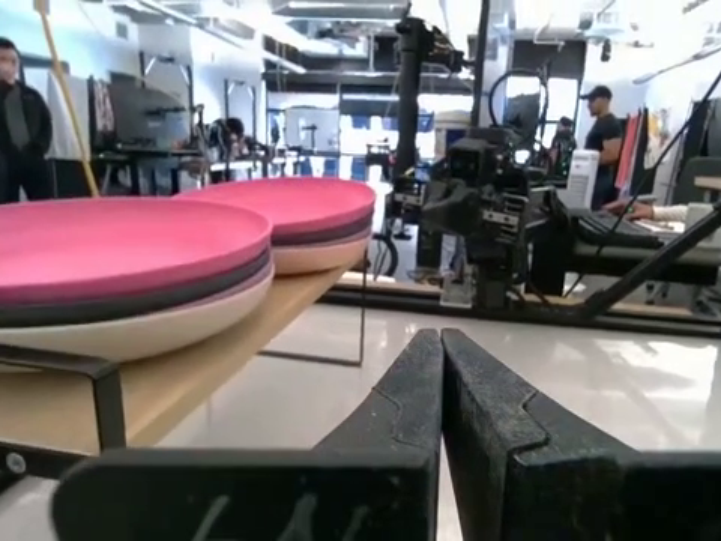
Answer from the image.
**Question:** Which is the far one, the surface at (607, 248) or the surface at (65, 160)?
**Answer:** the surface at (65, 160)

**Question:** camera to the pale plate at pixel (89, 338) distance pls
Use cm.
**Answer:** 20.1 cm

